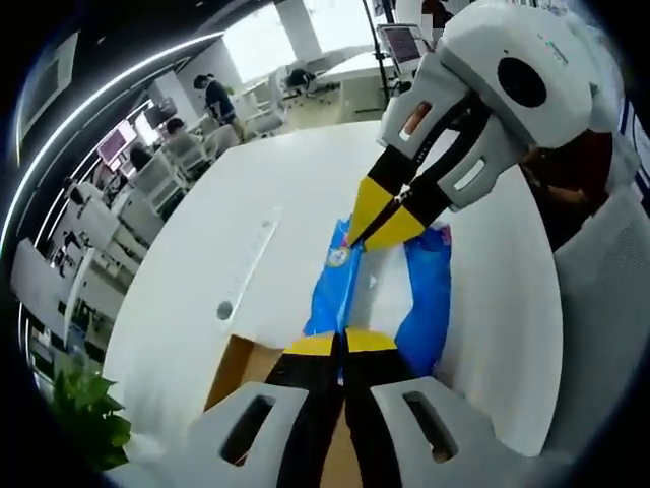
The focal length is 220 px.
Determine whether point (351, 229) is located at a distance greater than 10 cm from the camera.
Yes
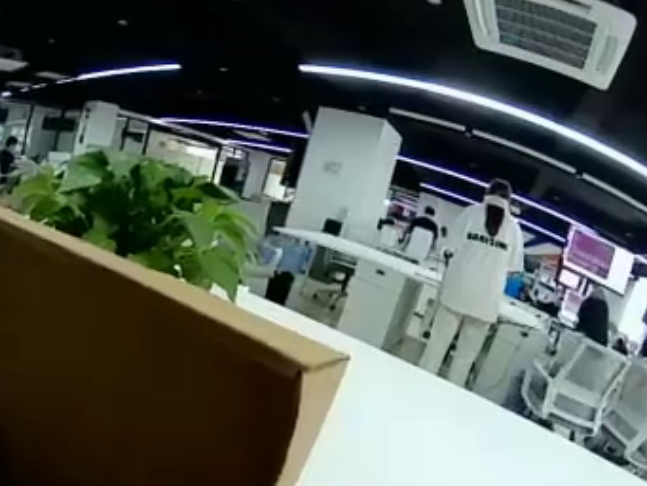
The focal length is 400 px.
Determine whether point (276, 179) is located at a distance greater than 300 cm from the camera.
Yes
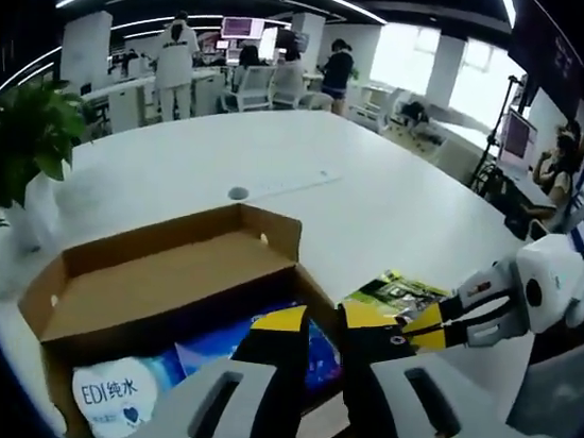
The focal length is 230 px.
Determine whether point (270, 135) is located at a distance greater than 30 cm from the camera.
Yes
